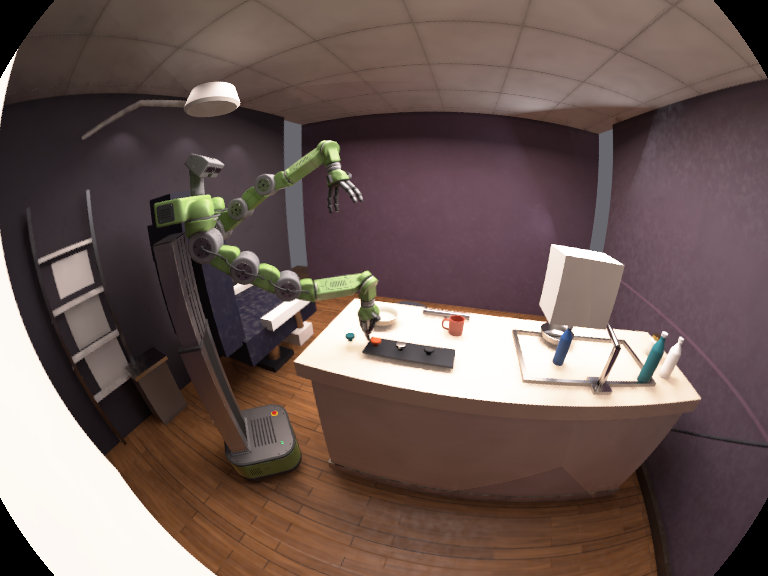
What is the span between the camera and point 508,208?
2904 mm

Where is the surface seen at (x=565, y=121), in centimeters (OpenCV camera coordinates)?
(210.2, -192.9, 211.1)

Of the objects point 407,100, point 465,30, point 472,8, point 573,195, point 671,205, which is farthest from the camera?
point 573,195

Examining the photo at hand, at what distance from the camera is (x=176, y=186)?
1.625 meters

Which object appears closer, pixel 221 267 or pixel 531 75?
pixel 221 267

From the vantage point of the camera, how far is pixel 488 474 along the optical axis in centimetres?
102.6

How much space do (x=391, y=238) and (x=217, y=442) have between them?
3.047 meters

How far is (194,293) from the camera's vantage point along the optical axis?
985mm

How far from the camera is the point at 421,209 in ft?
10.647

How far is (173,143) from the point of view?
4.805 feet

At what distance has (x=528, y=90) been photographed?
5.270ft

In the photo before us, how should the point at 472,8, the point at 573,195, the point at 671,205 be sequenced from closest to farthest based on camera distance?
1. the point at 472,8
2. the point at 671,205
3. the point at 573,195

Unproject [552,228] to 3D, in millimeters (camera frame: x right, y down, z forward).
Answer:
(2125, -750, 2802)

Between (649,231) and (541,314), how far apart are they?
205.1 cm

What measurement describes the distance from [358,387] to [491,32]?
1.965 m

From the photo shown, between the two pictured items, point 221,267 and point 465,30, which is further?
point 465,30

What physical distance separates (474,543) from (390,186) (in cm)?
359.9

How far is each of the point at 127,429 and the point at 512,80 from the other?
4260 mm

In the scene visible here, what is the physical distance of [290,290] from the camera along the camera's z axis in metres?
0.891

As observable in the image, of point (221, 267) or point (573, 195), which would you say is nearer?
point (221, 267)

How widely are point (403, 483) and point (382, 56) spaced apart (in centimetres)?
276.6

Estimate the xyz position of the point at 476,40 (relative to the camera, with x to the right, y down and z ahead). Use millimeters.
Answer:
(558, -1494, 1020)

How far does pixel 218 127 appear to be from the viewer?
186.5 centimetres
